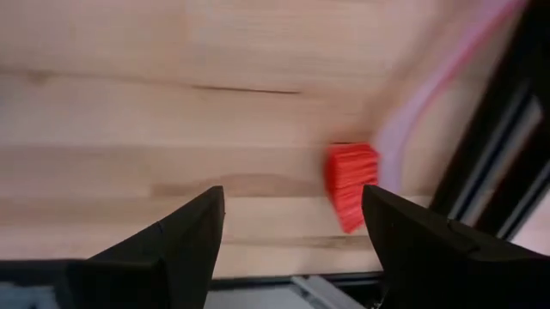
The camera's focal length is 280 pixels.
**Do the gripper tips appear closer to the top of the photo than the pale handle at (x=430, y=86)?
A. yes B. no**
B.

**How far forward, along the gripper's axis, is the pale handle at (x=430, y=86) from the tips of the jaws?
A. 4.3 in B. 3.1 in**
B.

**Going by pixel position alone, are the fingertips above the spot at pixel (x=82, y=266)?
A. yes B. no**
A.

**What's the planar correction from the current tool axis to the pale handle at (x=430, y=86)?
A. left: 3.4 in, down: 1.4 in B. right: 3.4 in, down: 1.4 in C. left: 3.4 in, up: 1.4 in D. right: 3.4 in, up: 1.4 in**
D.

